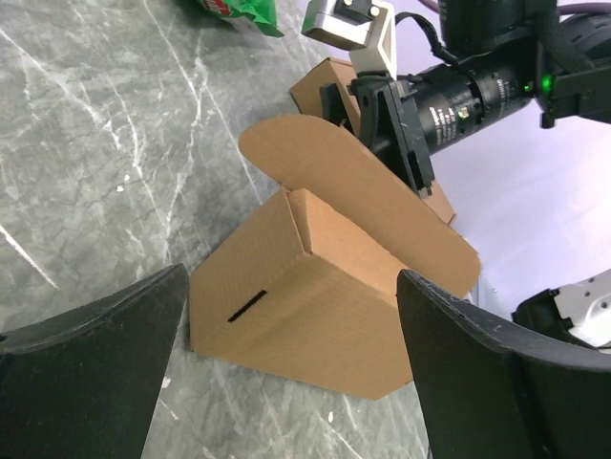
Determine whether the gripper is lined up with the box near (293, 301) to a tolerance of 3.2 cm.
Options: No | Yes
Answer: No
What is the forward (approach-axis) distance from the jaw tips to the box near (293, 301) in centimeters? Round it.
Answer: 2 cm
